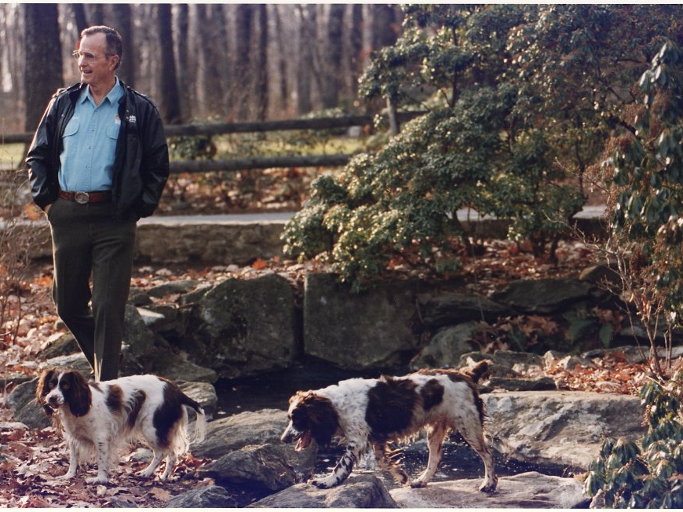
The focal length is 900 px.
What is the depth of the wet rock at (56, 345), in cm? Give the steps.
Edges: (36, 355), (77, 343)
True size: about 39.8 cm
Size in pixels = sqrt((77 - 36)^2 + (355 - 343)^2) = 43 px
Depth = focal length * true size / size in pixels = 900 * 39.8 / 43 = 833.0 cm
